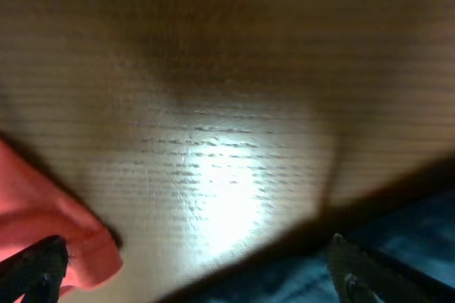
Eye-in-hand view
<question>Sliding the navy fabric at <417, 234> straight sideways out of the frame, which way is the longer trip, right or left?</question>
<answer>left</answer>
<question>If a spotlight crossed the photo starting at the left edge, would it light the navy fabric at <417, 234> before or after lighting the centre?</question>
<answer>after</answer>
